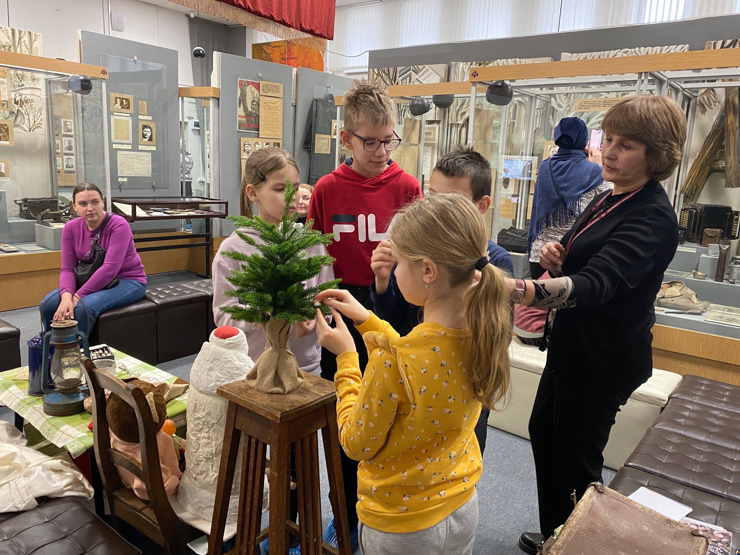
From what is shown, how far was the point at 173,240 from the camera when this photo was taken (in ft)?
22.8

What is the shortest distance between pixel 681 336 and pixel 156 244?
20.0 feet

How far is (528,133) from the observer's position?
4.16 m

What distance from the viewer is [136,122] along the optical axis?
669cm

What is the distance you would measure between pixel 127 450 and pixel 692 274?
3500 millimetres

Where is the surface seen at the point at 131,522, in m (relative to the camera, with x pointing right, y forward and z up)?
(-0.87, 1.92, -0.89)

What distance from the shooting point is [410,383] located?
1.13 metres

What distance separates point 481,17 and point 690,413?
25.5 feet

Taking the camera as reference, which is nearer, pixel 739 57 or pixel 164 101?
pixel 739 57

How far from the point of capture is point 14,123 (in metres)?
5.61

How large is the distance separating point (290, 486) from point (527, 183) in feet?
10.5

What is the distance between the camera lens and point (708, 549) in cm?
146

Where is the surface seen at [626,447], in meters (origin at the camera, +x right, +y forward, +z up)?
(1.40, 2.88, -0.93)

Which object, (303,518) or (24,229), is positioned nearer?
(303,518)

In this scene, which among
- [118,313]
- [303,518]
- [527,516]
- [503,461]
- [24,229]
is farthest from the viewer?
[24,229]

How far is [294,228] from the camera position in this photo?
141 centimetres

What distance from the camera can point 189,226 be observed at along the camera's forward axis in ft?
23.7

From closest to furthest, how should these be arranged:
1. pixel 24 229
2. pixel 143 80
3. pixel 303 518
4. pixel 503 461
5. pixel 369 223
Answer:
pixel 303 518
pixel 369 223
pixel 503 461
pixel 24 229
pixel 143 80

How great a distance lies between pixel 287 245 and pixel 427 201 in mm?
378

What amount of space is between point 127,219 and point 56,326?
4095mm

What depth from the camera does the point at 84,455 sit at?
2.24 metres

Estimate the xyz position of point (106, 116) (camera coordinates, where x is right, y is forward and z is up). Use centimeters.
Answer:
(-294, 589, 179)

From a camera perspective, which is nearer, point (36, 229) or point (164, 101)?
point (36, 229)
